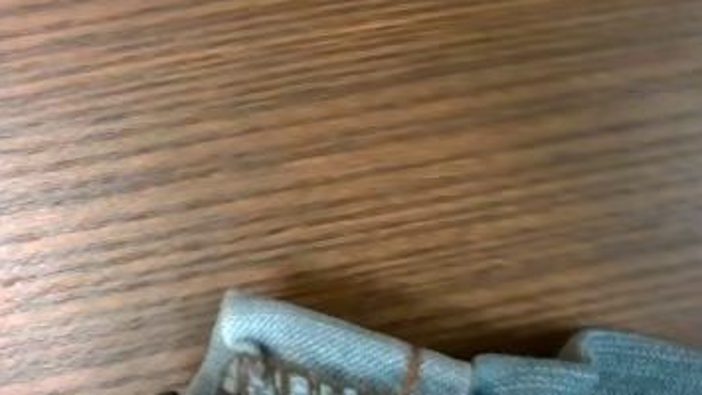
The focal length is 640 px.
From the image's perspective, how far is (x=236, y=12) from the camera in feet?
0.34

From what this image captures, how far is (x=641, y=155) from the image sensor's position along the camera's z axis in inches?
4.18

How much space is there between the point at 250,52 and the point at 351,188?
0.03 meters

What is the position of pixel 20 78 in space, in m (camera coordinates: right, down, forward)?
(-0.052, -0.019, 0.102)

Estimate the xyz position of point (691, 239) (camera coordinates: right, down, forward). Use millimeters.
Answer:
(58, 7, 107)

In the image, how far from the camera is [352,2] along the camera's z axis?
0.341 ft

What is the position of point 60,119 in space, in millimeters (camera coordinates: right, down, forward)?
(-46, -12, 103)

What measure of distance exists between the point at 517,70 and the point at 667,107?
27mm

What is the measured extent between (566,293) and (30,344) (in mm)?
87

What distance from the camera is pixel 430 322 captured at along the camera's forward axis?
0.346ft

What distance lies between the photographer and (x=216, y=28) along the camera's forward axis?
10.3 cm

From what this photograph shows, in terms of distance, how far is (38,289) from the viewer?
0.338ft

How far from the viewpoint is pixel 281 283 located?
10.4 centimetres

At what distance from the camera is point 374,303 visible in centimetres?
10.5

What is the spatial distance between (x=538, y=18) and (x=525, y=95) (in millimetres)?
13

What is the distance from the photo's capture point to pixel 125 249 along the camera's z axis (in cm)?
10.3
